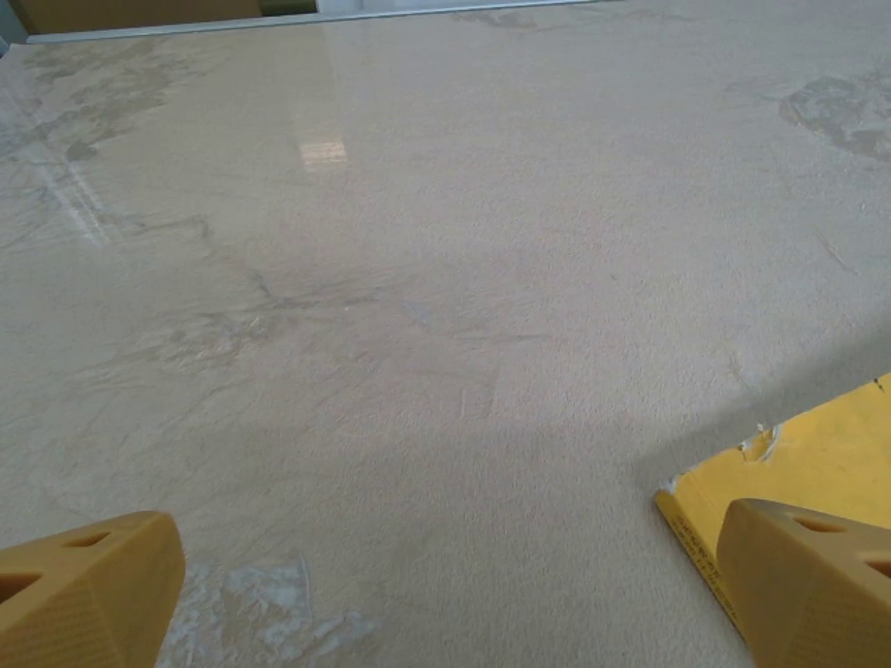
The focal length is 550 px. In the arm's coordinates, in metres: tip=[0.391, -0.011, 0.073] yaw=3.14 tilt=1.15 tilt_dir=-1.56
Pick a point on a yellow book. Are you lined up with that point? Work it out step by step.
Yellow book: at (822, 466)
Going straight down, the gripper lands at: (460, 618)
Error right in the picture ≈ 0.095 m
Error up in the picture ≈ 0.031 m
Picture right, in the arm's axes = (cos(yaw), sin(yaw)) = (cos(3.14), sin(3.14)) = (-1.000, 0.002)
Picture up, in the arm's axes = (-sin(yaw), cos(yaw)) = (-0.002, -1.000)
Move = error right · picture right + error up · picture up = 0.095 · (-1.000, 0.002) + 0.031 · (-0.002, -1.000) = (-0.095, -0.031) m
Goal = tip + move = (0.391, -0.011) + (-0.095, -0.031) = (0.296, -0.042) m
Length of the move = √((-0.095)² + (-0.031)²) = 0.100 m
Lined up (within 0.02 m)? 0.100 ≥ 0.02, so no
